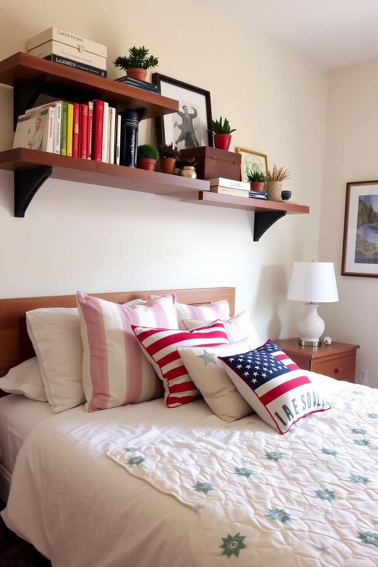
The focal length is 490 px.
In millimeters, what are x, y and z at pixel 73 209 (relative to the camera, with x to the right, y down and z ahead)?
(-505, -323, 2135)

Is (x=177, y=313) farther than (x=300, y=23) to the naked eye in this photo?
No

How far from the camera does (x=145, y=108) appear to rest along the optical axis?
2.07 m

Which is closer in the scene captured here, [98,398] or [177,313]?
[98,398]

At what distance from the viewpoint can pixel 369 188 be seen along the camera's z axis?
131 inches

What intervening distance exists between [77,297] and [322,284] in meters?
1.71

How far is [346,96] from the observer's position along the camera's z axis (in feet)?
11.2

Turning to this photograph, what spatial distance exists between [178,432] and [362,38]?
8.63 ft

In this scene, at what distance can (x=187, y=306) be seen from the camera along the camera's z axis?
2289mm

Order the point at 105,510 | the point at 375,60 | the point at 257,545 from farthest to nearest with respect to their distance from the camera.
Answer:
1. the point at 375,60
2. the point at 105,510
3. the point at 257,545

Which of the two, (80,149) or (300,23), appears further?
(300,23)

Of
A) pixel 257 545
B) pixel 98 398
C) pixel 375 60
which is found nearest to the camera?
pixel 257 545

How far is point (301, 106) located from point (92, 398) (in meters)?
2.51

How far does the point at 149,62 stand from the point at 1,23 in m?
0.60

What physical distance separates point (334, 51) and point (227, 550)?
3.09m

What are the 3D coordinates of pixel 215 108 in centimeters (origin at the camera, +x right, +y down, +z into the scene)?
(15, -98, 274)

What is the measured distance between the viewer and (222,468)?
1348 millimetres

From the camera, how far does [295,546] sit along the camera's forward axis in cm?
102

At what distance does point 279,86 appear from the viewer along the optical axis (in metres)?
3.14

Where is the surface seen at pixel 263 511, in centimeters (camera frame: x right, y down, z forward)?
(17, 53, 114)

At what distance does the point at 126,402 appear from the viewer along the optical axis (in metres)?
1.83

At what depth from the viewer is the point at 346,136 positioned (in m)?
3.43

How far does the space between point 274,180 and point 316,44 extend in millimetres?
1005
